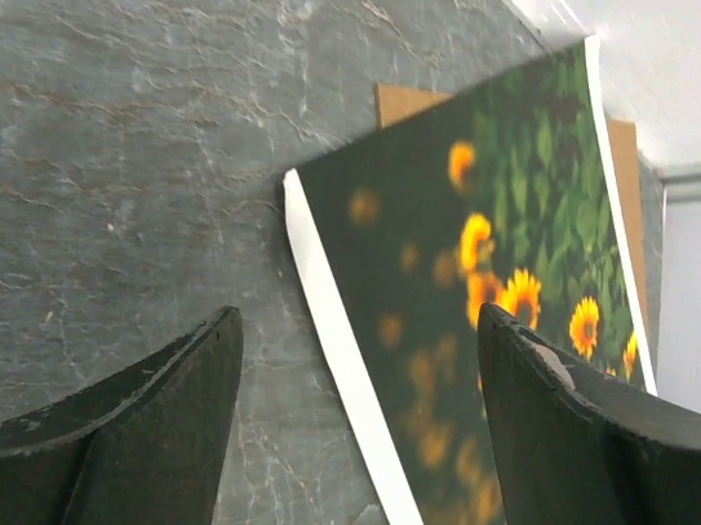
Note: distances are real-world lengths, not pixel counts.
**Question:** I'd like to know the distance between the spot at pixel (456,369) and the spot at pixel (22,390).
**Answer:** The straight-line distance between the spot at pixel (456,369) and the spot at pixel (22,390) is 0.177m.

**Question:** Where along the depth axis is the spot at pixel (456,369), counting from the camera?
**Answer:** From where the picture was taken, the spot at pixel (456,369) is about 0.257m away.

**Question:** Where along the depth axis is the spot at pixel (413,310), counting from the camera?
**Answer:** From the viewpoint of this photo, the spot at pixel (413,310) is 0.235m away.

**Question:** From where this photo was taken, how far away is the spot at pixel (682,467)?
**Answer:** The spot at pixel (682,467) appears at a camera distance of 0.053m.

**Question:** Which one is farther, camera-wise: the spot at pixel (233,152) or the spot at pixel (98,339)?
**Answer:** Of the spot at pixel (233,152) and the spot at pixel (98,339), the more distant from the viewpoint is the spot at pixel (233,152).

